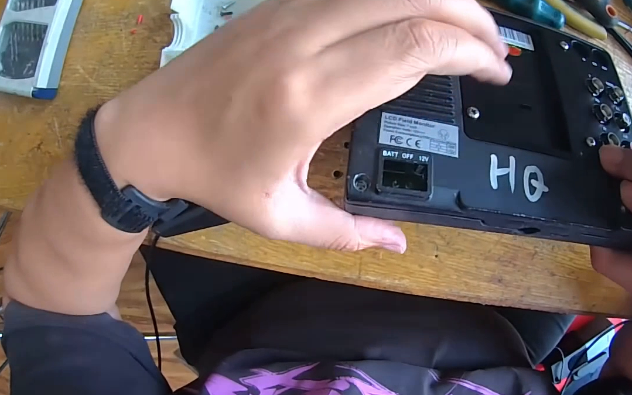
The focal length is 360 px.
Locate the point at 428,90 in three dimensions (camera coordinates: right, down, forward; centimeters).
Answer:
(5.5, -5.4, 16.7)

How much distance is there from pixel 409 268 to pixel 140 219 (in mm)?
188

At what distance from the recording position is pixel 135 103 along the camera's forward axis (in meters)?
0.153

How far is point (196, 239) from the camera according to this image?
27.0 cm

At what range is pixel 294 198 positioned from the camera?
16.5cm

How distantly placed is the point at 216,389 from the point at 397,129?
24.7cm

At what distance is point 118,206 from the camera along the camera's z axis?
169 mm

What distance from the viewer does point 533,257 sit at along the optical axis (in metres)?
0.246

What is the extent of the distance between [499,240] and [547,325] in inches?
10.86

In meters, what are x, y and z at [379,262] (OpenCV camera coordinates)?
(0.047, 0.048, 0.259)

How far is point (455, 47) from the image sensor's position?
117 mm

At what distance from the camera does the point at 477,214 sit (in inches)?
5.94

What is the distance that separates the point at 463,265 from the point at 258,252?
15.6 cm

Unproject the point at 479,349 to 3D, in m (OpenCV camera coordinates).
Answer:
(0.173, 0.157, 0.327)

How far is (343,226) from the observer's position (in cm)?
17.0

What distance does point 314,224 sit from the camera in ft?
0.553
